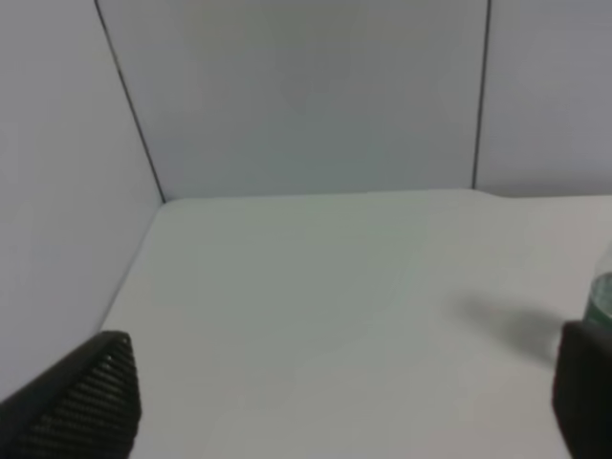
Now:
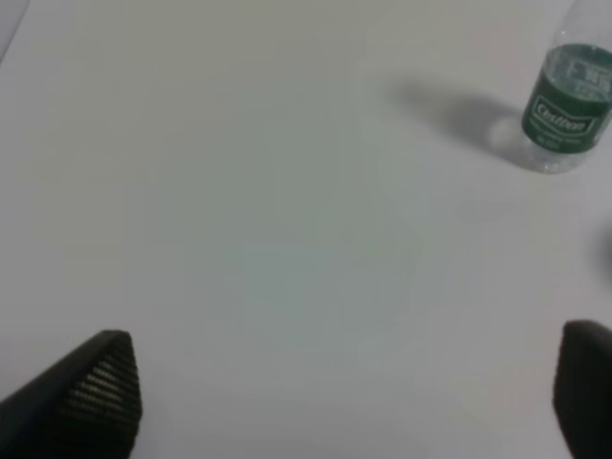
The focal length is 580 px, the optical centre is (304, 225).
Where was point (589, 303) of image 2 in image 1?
out of view
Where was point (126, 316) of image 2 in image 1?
out of view
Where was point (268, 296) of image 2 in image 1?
out of view
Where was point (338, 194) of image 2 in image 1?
[408, 410]
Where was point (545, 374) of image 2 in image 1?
out of view
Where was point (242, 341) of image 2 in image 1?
out of view
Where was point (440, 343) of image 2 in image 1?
out of view
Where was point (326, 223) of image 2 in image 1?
[398, 440]
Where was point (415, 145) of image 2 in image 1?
[478, 360]
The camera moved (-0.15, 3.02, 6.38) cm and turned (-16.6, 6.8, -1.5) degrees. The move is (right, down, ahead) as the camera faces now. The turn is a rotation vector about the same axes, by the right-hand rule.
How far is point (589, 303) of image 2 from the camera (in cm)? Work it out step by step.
In image 1: out of view, so can't triangulate
Estimated depth ≈ 36.6 cm
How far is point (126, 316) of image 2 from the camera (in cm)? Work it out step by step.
In image 1: out of view, so can't triangulate
Estimated depth ≈ 35.7 cm
